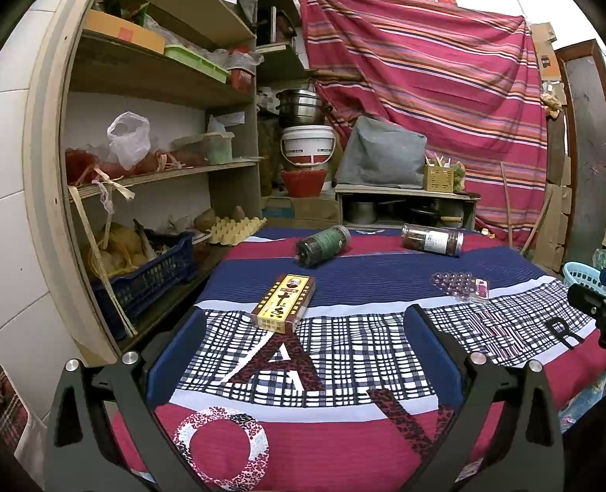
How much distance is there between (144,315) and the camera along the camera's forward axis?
42.2 cm

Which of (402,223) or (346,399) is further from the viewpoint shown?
(402,223)

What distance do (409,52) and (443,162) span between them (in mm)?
779

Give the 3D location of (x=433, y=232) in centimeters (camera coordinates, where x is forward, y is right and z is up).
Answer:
(48.3, 29.3, 2.8)

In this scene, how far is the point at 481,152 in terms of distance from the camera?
1.217m

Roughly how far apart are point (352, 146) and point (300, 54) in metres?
0.789

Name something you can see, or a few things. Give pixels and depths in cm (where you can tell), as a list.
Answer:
- white label (433, 239): 48.0 cm
- green label (323, 246): 46.8 cm
- cloth-covered table (342, 452)
- clear blister tray (461, 285)
- yellow-brown box (285, 302): 32.2 cm

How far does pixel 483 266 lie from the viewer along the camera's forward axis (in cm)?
40.6

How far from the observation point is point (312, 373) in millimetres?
227

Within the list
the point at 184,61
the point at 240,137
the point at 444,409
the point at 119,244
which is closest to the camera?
the point at 444,409

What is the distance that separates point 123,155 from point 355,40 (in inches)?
60.27

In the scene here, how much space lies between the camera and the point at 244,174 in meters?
1.032

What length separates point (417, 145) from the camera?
3.421 feet

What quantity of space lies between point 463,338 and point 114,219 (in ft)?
2.798

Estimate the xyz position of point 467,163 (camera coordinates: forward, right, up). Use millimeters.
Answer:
(1269, 1109, 553)

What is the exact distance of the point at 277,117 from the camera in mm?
1278

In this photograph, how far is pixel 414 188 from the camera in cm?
111.2

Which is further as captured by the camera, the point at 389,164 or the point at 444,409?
the point at 389,164
